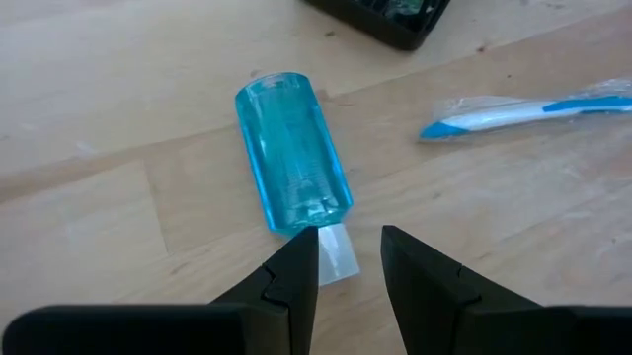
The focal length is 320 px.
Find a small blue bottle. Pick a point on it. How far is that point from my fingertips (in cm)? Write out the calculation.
Where the fingertips would meet: pixel (348, 236), depth ≈ 11.0 cm
Small blue bottle: pixel (294, 153), depth ≈ 13.1 cm
Ahead = object depth - fingertip depth = 13.1 - 11.0 = 2.1 cm
Right of the fingertips ≈ -2.0 cm
Down from the fingertips ≈ -3.0 cm
Straight-line distance = sqrt(ahead^2 + right^2 + down^2) = sqrt(2.1^2 + (-2.0)^2 + (-3.0)^2) = 4.2 cm
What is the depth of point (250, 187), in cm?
14.4
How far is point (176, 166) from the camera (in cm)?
14.6
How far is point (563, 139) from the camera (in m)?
0.16
